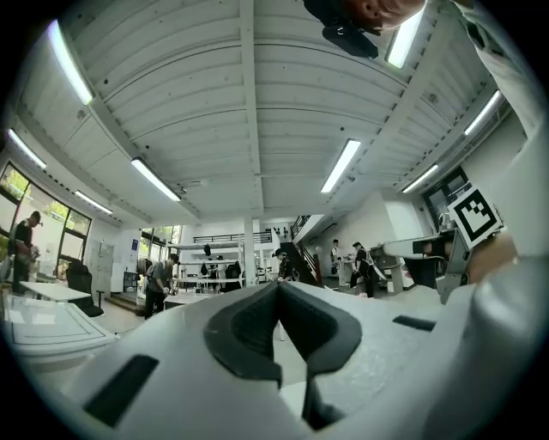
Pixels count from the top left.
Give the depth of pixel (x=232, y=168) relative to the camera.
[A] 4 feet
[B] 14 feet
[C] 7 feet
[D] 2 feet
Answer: C
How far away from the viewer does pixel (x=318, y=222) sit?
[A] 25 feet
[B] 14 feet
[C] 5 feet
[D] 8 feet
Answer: B
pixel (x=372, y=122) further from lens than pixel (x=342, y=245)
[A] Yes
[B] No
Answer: B
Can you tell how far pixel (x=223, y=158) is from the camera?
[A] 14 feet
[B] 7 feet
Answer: B
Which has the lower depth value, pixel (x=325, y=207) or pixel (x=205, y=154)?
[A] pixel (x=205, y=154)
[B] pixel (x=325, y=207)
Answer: A
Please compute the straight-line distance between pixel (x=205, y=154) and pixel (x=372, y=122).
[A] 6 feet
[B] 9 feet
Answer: B
